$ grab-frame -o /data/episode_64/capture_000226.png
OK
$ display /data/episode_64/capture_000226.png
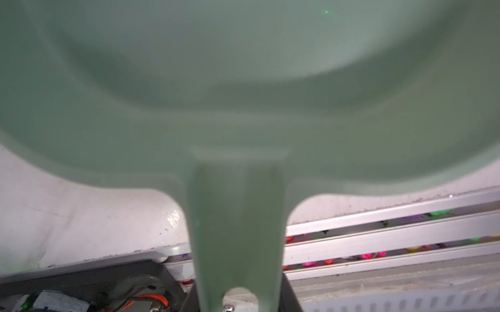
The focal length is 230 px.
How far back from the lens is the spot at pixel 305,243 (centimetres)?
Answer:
Approximately 14.4 centimetres
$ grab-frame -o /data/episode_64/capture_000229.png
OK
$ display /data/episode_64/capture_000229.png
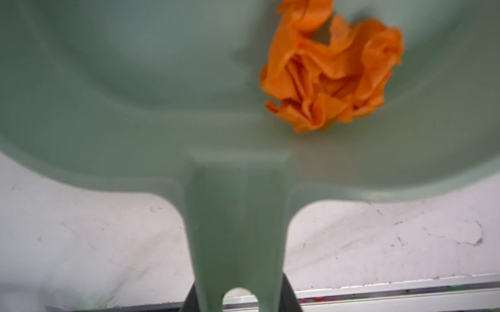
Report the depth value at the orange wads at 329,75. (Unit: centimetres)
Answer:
Approximately 6.4 centimetres
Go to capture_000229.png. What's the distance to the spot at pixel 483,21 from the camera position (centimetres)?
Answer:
Approximately 6.7 centimetres
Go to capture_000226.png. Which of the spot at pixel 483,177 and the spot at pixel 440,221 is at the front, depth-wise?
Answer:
The spot at pixel 483,177
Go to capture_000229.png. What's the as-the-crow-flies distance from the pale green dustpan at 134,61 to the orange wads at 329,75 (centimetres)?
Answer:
Approximately 6.5 centimetres
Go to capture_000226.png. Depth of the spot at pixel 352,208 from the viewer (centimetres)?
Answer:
Approximately 12.2 centimetres
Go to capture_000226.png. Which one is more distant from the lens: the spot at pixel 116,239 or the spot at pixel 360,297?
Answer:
The spot at pixel 360,297
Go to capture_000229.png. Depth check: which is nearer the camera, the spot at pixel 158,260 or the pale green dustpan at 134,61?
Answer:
The pale green dustpan at 134,61
